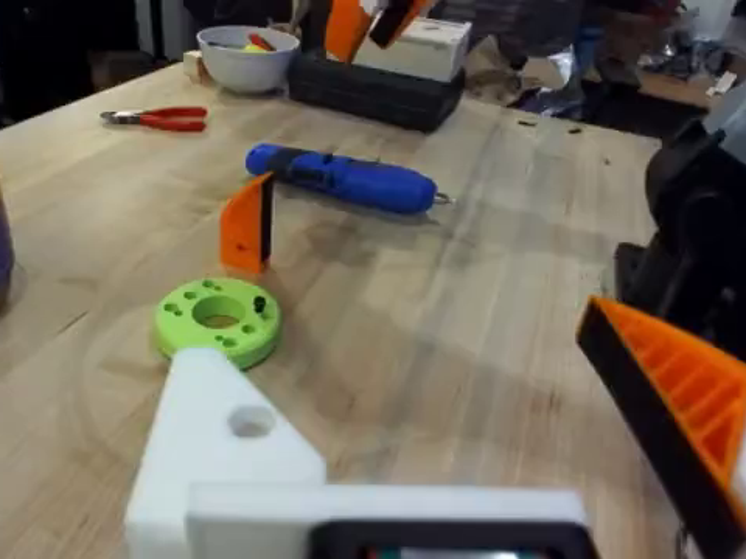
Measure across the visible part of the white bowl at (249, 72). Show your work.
Physical size ≈ 12.8 cm
Opposite edges: (202, 59), (291, 59)
Size in the image = 291 - 202 = 89 px
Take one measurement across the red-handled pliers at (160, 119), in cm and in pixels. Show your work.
Physical size ≈ 12.5 cm
Opposite edges: (103, 119), (202, 119)
Size in the image = 202 - 103 = 99 px
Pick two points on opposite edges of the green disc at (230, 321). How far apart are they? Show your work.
Physical size ≈ 8.9 cm
Opposite edges: (155, 309), (278, 330)
Size in the image = sqrt((278 - 155)^2 + (330 - 309)^2) = 125 px
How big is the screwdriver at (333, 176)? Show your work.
Physical size ≈ 22.8 cm
Opposite edges: (246, 159), (450, 200)
Size in the image = sqrt((450 - 246)^2 + (200 - 159)^2) = 208 px
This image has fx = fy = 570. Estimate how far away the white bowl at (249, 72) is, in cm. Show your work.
Distance = focal length * physical size / size in the image = 570 * 12.8 / 89 = 82.0 cm
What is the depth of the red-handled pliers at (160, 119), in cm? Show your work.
Distance = focal length * physical size / size in the image = 570 * 12.5 / 99 = 72.0 cm
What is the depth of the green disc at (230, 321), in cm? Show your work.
Distance = focal length * physical size / size in the image = 570 * 8.9 / 125 = 40.6 cm
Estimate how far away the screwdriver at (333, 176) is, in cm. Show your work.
Distance = focal length * physical size / size in the image = 570 * 22.8 / 208 = 62.5 cm
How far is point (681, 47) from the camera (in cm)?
141.9
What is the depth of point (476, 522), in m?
0.100
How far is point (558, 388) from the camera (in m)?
0.406
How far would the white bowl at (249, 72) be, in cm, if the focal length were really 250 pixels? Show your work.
Distance = focal length * physical size / size in the image = 250 * 12.8 / 89 = 36.0 cm
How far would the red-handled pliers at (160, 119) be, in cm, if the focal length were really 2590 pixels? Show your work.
Distance = focal length * physical size / size in the image = 2590 * 12.5 / 99 = 327.0 cm
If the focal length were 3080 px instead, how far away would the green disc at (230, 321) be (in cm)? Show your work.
Distance = focal length * physical size / size in the image = 3080 * 8.9 / 125 = 219.3 cm
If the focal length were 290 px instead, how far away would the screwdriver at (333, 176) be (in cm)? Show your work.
Distance = focal length * physical size / size in the image = 290 * 22.8 / 208 = 31.8 cm
